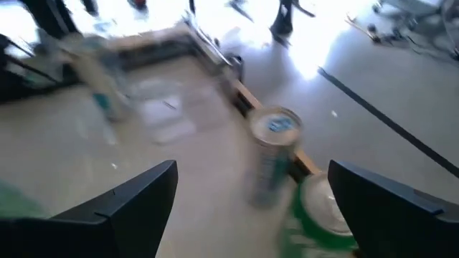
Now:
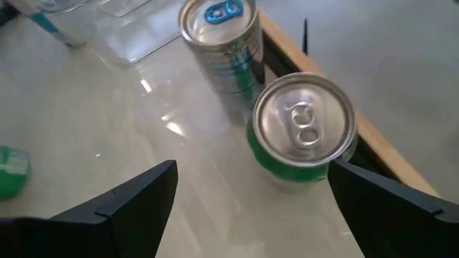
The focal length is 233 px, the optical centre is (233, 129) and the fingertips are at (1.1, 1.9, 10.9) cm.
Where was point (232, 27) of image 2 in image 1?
[284, 136]
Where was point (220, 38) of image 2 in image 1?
[273, 140]
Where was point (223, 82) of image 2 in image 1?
[262, 168]
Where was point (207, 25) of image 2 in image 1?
[268, 129]
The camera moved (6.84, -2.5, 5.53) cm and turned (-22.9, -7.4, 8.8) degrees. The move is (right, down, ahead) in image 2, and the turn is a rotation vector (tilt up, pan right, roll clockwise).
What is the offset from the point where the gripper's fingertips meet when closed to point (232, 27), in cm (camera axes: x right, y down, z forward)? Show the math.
Match in image 1: (284, 136)
Lens distortion: small
With the camera's turn undone = (284, 136) rotated by (22.9, 7.4, -8.8) degrees = (315, 25)
Disparity in x = 315 - 232 = 83 px
Pixels from centre = 315 - 233 = 82 px
Depth = (focal length * move right - pixels from centre * move ahead) / disparity = (233 * 6.84 - 82 * 5.53) / 83 = (1593.72 - 453.46) / 83 = 1140.26 / 83 = 13.7 cm
Right of the camera = (x - centre x) * depth / focal length = (232 - 233) * 13.7 / 233 = -0.1 cm
Down from the camera = (y - centre y) * depth / focal length = (27 - 129) * 13.7 / 233 = -6.0 cm
From the fingertips = (right, down, depth) - fingertips = (-0.1, -6.0, 13.7) - (1.1, 1.9, 10.9) = (-1.2, -7.9, 2.8) cm
Would closing now pinch that exact spot? no
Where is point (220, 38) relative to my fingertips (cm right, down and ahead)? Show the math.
Match in image 1: (273, 140)
Lens distortion: small
With the camera's turn undone = (273, 140) rotated by (22.9, 7.4, -8.8) degrees = (303, 33)
Disparity in x = 303 - 220 = 83 px
Pixels from centre = 303 - 233 = 70 px
Depth = (focal length * move right - pixels from centre * move ahead) / disparity = (233 * 6.84 - 70 * 5.53) / 83 = (1593.72 - 387.1) / 83 = 1206.62 / 83 = 14.5 cm
Right of the camera = (x - centre x) * depth / focal length = (220 - 233) * 14.5 / 233 = -0.8 cm
Down from the camera = (y - centre y) * depth / focal length = (38 - 129) * 14.5 / 233 = -5.7 cm
From the fingertips = (right, down, depth) - fingertips = (-0.8, -5.7, 14.5) - (1.1, 1.9, 10.9) = (-1.9, -7.6, 3.6) cm
Would closing now pinch that exact spot? no
